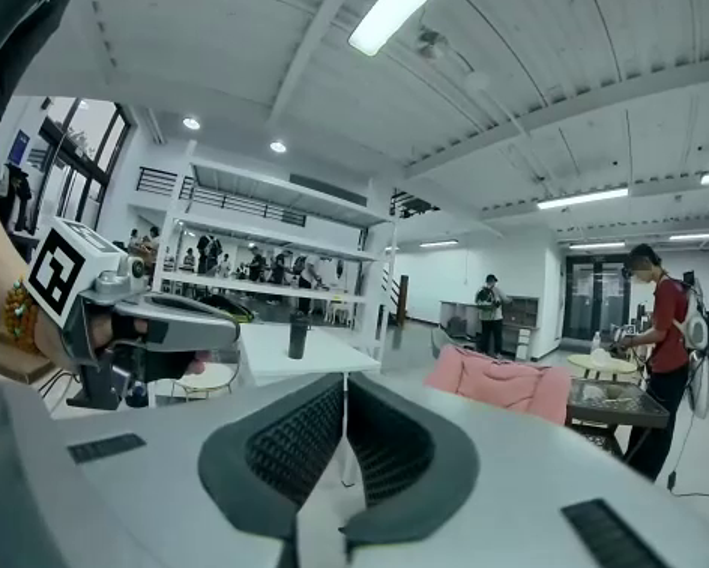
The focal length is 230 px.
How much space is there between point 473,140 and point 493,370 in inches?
97.59

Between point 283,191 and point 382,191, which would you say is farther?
point 382,191

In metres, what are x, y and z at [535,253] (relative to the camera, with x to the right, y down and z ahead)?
(4.120, -0.620, 4.406)

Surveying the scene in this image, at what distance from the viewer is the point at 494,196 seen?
3581mm

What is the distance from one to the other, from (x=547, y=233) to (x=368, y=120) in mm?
4667

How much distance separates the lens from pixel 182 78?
150.8cm

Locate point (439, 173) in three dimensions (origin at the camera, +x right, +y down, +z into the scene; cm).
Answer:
(135.6, -172.2, 324.2)

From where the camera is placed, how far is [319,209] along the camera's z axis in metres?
2.372

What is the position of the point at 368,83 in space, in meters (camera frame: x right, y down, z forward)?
(0.151, -1.901, 1.707)

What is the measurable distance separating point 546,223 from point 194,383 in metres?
6.340

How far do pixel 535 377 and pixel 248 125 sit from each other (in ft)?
10.712

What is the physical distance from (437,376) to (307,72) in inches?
104.11

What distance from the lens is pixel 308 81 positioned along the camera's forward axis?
1.728 m

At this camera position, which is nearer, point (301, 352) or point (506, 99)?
point (301, 352)

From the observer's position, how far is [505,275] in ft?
16.355

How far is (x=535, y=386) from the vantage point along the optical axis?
87.8cm

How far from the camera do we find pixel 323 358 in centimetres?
112.9

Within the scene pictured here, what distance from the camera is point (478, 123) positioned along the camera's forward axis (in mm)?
1973

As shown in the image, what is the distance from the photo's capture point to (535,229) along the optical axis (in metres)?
4.401

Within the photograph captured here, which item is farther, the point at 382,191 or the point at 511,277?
the point at 511,277

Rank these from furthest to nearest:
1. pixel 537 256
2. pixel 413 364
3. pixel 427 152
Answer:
pixel 537 256 > pixel 413 364 > pixel 427 152

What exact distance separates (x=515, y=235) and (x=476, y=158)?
3161mm

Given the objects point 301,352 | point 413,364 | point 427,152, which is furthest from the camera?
point 413,364
